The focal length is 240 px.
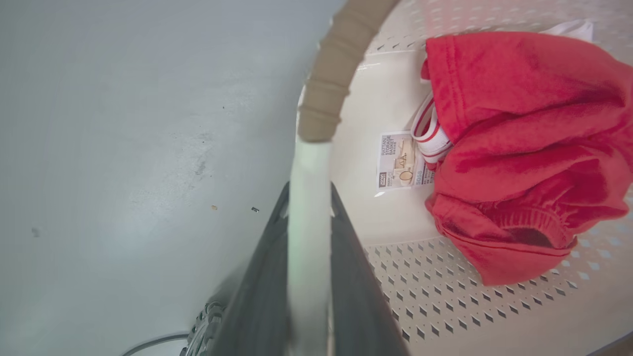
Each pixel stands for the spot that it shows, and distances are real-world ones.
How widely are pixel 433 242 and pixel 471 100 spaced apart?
16.0cm

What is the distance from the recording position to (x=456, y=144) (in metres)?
0.202

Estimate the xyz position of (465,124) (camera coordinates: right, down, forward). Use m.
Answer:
(0.122, -0.039, 0.195)

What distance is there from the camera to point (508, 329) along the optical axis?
196mm

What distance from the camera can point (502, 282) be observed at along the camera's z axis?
0.738 ft

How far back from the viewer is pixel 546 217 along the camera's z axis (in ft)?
0.635

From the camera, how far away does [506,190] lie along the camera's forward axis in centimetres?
19.1

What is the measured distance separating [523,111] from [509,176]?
0.172 ft

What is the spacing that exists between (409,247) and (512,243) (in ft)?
0.315

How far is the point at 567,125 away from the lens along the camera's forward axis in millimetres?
171

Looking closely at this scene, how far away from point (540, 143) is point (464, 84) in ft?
0.246

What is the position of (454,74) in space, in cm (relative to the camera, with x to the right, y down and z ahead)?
(10.7, -7.5, 18.4)

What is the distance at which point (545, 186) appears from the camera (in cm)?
19.6

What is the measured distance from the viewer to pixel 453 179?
0.674 ft

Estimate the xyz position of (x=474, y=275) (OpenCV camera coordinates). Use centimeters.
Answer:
(16.0, 10.5, 24.0)

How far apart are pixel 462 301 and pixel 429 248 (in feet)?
0.193

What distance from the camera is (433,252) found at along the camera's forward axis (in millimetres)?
263

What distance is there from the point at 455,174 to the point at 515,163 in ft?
0.146
